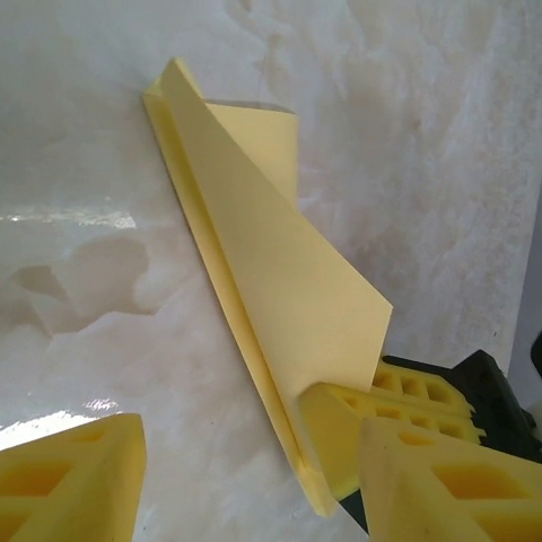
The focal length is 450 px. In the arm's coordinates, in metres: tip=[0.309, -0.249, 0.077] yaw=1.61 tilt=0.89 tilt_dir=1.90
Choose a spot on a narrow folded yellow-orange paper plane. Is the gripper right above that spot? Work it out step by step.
Narrow folded yellow-orange paper plane: at (273, 283)
Going straight down, the gripper lands at: (93, 357)
Offset right in the image ≈ 0.052 m
Offset up in the image ≈ 0.017 m
Image right, in the arm's axes = (cos(yaw), sin(yaw)) = (cos(1.61), sin(1.61)) = (-0.039, 0.999)
Image up, in the arm's axes = (-sin(yaw), cos(yaw)) = (-0.999, -0.039)
Move = offset right · image right + offset up · image up = 0.052 · (-0.039, 0.999) + 0.017 · (-0.999, -0.039) = (-0.019, 0.051) m
Goal = tip + move = (0.309, -0.249) + (-0.019, 0.051) = (0.290, -0.198) m
Length of the move = √((-0.019)² + 0.051²) = 0.054 m
Lined up (within 0.02 m)? 0.054 ≥ 0.02, so no
